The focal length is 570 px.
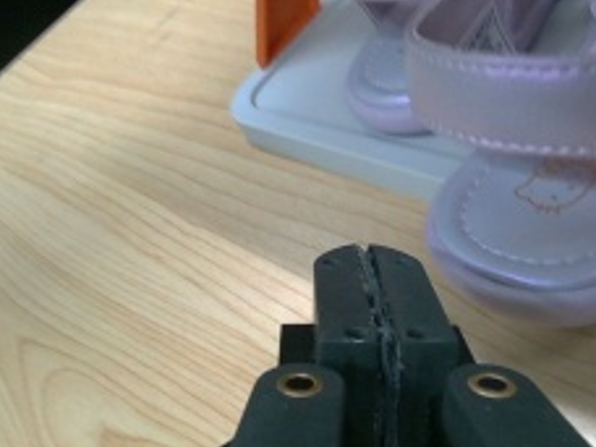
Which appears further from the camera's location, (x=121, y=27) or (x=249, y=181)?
(x=121, y=27)

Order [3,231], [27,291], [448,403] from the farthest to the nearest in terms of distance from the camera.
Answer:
[3,231]
[27,291]
[448,403]

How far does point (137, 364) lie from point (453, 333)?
0.138 m

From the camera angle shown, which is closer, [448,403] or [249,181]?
[448,403]

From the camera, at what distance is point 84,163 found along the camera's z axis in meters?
0.295

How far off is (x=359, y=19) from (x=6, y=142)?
24.2 cm

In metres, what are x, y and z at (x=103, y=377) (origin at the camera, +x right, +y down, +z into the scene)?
(-0.066, 0.052, 0.191)

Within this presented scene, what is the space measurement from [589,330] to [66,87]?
0.343 meters

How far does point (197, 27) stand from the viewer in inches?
13.26

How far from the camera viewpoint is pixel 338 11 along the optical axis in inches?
9.99

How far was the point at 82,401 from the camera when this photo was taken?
7.44 inches

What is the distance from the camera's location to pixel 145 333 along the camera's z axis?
195 millimetres

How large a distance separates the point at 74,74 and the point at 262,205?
234mm

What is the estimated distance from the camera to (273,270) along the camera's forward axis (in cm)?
18.6

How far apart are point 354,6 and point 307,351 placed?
0.658ft

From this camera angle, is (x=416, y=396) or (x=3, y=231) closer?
(x=416, y=396)

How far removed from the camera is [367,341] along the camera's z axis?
7.8 centimetres

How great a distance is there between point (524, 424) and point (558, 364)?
7.4 centimetres

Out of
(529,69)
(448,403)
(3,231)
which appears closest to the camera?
(448,403)

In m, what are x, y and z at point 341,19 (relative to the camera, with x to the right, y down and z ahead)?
(0.019, -0.087, 0.248)

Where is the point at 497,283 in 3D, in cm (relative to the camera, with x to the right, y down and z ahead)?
(4.4, 1.3, 12.4)

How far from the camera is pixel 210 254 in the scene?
0.674ft

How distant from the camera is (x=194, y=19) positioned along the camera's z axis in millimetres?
345
